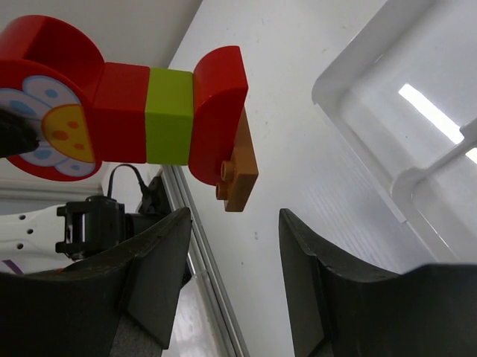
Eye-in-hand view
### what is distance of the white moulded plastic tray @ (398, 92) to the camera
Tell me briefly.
Maybe 23.3 centimeters.

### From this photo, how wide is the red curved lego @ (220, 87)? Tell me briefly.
1.8 centimeters

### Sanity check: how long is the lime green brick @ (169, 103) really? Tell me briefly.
Around 4.3 centimeters long.

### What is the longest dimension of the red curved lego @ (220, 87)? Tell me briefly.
Roughly 6.4 centimeters at its longest.

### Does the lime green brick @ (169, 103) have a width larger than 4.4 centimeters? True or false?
False.

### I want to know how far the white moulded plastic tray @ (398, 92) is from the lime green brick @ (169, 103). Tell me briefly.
19.6 centimeters

